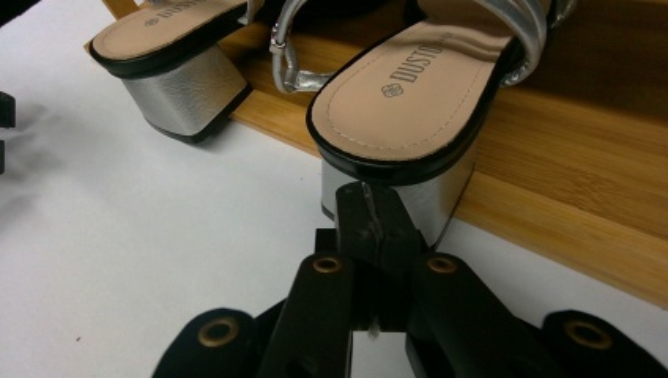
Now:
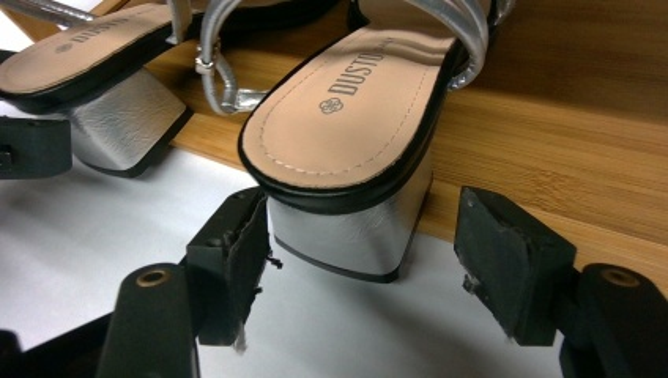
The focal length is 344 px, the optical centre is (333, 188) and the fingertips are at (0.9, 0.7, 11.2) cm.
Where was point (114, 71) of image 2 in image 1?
[193, 45]
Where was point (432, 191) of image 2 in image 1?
[472, 181]
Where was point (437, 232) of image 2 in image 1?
[473, 218]
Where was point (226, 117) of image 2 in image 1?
[284, 95]
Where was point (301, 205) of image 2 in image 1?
[358, 174]
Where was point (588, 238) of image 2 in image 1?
[621, 239]
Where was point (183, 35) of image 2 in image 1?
[253, 17]
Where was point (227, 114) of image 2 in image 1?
[287, 92]
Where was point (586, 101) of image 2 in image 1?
[638, 110]
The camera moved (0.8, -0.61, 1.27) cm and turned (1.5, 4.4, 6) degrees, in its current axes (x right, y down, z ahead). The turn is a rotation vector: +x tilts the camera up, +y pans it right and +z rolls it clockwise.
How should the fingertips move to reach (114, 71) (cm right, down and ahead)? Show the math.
Match in image 1: (193, 45)
Lens distortion: small
Corrected for the turn = (193, 45) rotated by (-1.5, -4.4, -6) degrees = (148, 68)
Parallax in x = 148 − 114 = 34 px
Pixels from centre = 148 − 333 = -185 px
Depth = (focal length × move right − pixels from centre × move ahead) / parallax = (344 × 0.8 − (-185) × 1.27) / 34 = (275.2 − (-234.95)) / 34 = 510.15 / 34 = 15.0 cm
Right of the camera ≈ -9.7 cm
Down from the camera ≈ -5.2 cm
From the fingertips = (right, down, depth) − fingertips = (-9.7, -5.2, 15.0) − (0.9, 0.7, 11.2) = (-10.6, -5.9, 3.8) cm
Between the fingers? no
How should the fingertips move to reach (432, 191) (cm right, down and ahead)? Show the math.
Match in image 1: (472, 181)
Lens distortion: small
Corrected for the turn = (472, 181) rotated by (-1.5, -4.4, -6) degrees = (441, 177)
Parallax in y = 177 − 191 = -14 px
Pixels from centre = 177 − 188 = -11 px
Depth = (focal length × move down − pixels from centre × move ahead) / parallax = (344 × (-0.61) − (-11) × 1.27) / (-14) = (-209.84 − (-13.97)) / (-14) = -195.87 / (-14) = 14.0 cm
Right of the camera = (x − centre x) × depth / focal length = (432 − 333) × 14.0 / 344 = 4.0 cm
Down from the camera = (y − centre y) × depth / focal length = (191 − 188) × 14.0 / 344 = 0.1 cm
From the fingertips = (right, down, depth) − fingertips = (4.0, 0.1, 14.0) − (0.9, 0.7, 11.2) = (3.1, -0.6, 2.8) cm
Between the fingers? no
